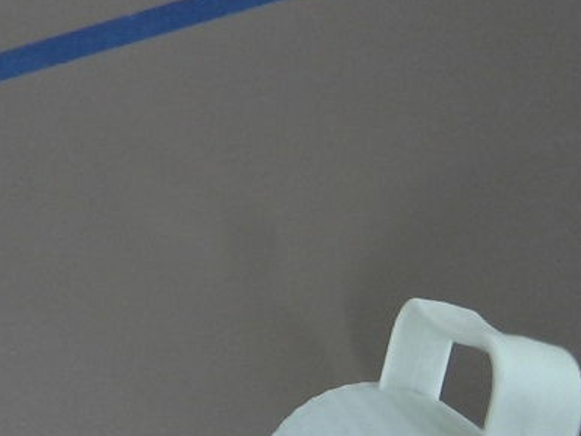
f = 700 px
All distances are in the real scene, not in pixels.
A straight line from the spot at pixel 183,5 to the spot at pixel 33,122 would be 74 mm long.
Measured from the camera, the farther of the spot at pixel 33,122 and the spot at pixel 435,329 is the spot at pixel 33,122.
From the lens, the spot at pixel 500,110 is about 282 mm away.
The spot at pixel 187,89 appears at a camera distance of 275 mm.
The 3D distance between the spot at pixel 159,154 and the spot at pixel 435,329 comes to 126 mm.
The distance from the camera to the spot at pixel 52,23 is 270 mm.
